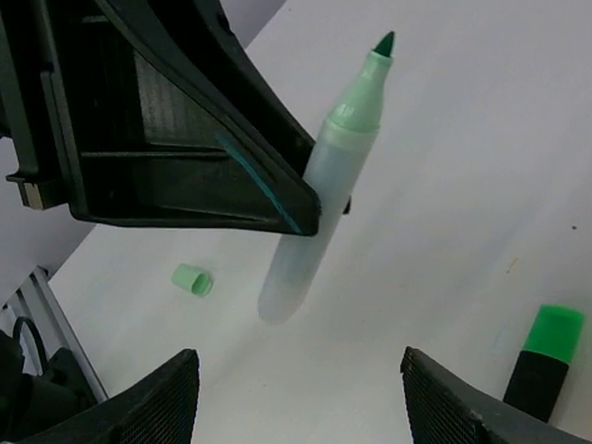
Measuring in pixels up from the bottom edge of the photo, is the cap near (x=555, y=331) at a lesser height than the translucent pale green pen near (x=349, y=131)? Answer in JSON.
Answer: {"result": "yes"}
If you sort the cap near (x=555, y=331) and the translucent pale green pen near (x=349, y=131) by negative x ascending, which is at index 0, the translucent pale green pen near (x=349, y=131) or the cap near (x=555, y=331)? Answer in JSON.
Answer: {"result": "the cap"}
Suppose the picture is rotated 270 degrees clockwise. Is the cap near (x=555, y=331) then in the bottom or top half? Answer in JSON.
Answer: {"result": "top"}
To stretch a string straight from the camera to one object, which needs the shorter string, the cap near (x=555, y=331) or the translucent pale green pen near (x=349, y=131)? Answer in JSON.
Answer: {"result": "the translucent pale green pen"}
